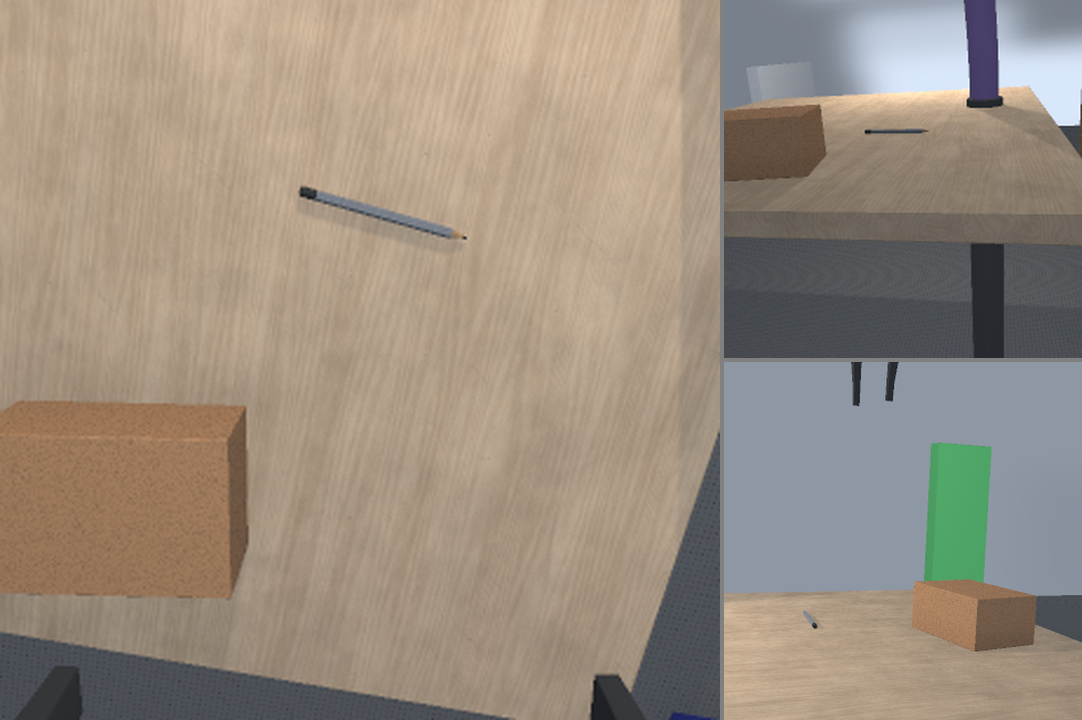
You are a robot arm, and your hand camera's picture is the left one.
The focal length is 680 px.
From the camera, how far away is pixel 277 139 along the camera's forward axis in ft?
1.573

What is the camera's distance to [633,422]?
52.8 centimetres

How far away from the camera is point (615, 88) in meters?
0.473

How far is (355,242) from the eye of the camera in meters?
0.496

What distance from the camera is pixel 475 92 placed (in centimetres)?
47.3

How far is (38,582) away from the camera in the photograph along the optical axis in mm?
471

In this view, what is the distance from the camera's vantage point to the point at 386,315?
0.508 m

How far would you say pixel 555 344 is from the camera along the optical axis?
514 millimetres
